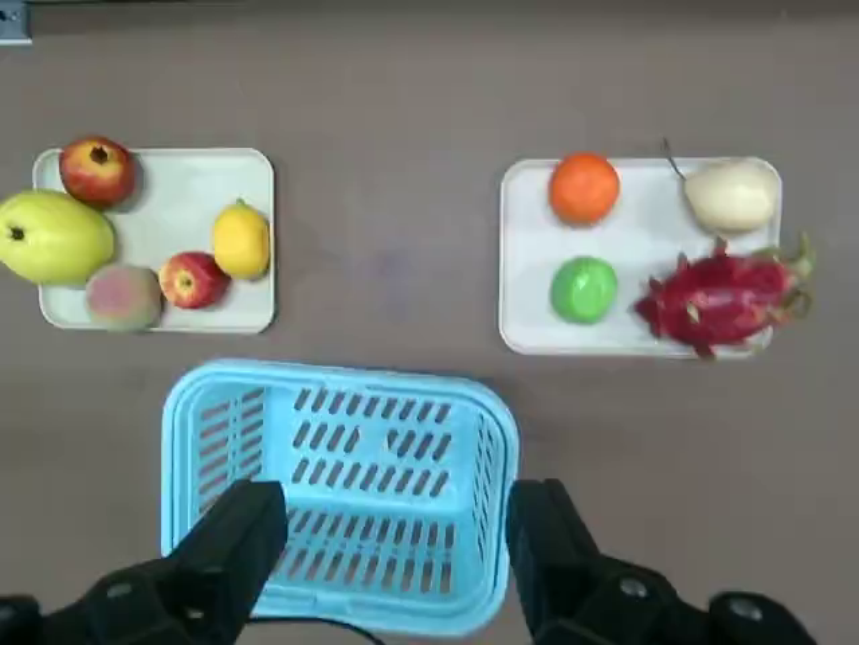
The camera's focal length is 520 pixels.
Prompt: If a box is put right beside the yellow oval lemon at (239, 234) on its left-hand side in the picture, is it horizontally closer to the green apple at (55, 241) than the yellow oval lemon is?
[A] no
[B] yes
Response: [B]

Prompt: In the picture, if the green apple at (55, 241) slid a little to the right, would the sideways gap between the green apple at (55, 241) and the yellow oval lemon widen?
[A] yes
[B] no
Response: [B]

